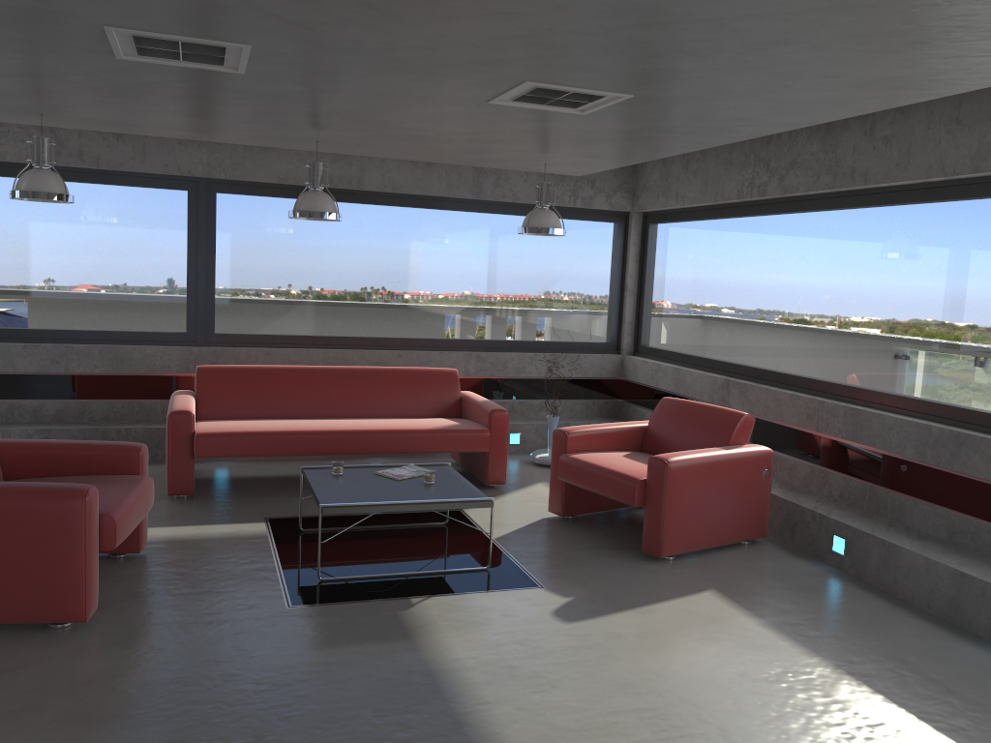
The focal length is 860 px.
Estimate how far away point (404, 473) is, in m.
5.60
